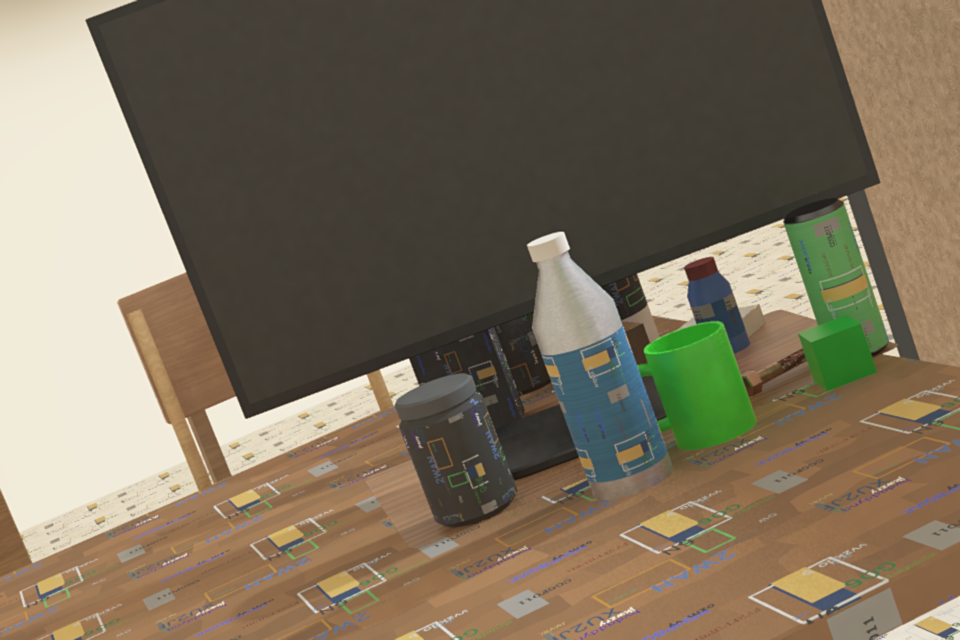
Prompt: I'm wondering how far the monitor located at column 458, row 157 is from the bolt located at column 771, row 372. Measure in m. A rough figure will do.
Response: 0.3

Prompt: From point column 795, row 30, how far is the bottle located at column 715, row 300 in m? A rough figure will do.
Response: 0.3

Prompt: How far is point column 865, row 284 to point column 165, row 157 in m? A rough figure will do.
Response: 0.6

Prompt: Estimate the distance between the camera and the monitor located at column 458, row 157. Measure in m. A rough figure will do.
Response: 1.6

